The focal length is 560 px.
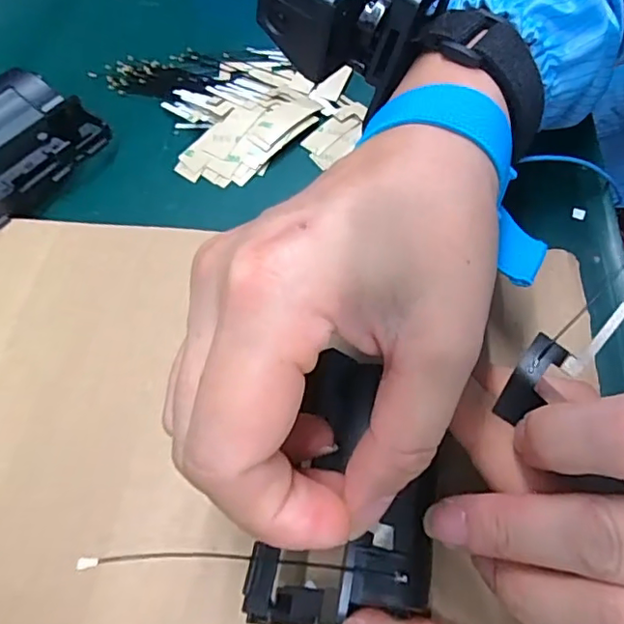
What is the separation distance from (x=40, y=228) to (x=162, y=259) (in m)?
0.057

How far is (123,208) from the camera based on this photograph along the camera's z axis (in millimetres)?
282

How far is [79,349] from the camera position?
244 mm

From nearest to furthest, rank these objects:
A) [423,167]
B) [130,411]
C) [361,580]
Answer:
[423,167], [361,580], [130,411]

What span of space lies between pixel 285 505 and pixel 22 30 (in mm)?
339

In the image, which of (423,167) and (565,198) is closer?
(423,167)

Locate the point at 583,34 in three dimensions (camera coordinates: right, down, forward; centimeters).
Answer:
(9.7, -10.0, 17.3)

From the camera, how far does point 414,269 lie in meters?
0.132

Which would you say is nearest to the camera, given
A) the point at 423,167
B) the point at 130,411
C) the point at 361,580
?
the point at 423,167

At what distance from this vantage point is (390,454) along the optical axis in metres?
0.141

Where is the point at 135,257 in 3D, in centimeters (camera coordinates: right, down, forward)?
(-7.2, -2.7, 25.9)

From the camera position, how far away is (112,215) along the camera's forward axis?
0.279 meters

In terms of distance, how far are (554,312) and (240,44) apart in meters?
0.235

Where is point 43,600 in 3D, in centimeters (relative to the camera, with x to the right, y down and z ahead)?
(-7.6, 8.2, 20.9)

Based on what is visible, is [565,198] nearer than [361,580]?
No

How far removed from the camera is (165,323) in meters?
0.243

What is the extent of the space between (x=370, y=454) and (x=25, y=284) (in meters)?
0.178

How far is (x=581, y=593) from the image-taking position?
0.139 m

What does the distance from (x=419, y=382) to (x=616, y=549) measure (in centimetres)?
6.0

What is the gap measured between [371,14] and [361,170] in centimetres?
6.2

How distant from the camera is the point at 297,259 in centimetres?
11.9

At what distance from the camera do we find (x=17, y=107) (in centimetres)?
26.6
